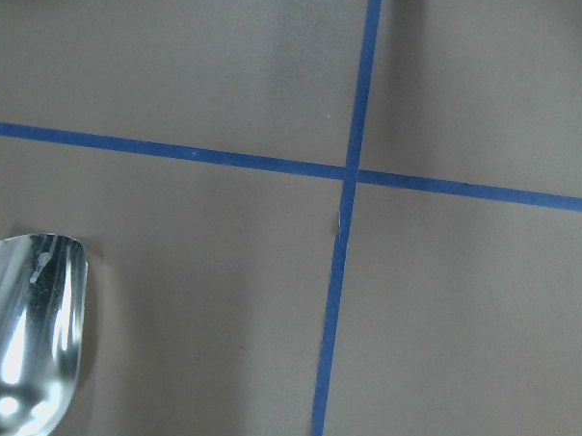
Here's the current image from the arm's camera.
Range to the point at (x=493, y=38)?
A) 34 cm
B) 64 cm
A
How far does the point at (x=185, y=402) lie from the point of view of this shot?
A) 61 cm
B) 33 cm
B
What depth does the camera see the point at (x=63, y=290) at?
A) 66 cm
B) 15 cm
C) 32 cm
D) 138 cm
C
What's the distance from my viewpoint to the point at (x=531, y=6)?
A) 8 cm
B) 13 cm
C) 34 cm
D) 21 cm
C
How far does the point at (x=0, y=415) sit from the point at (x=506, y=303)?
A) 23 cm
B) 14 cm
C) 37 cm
C
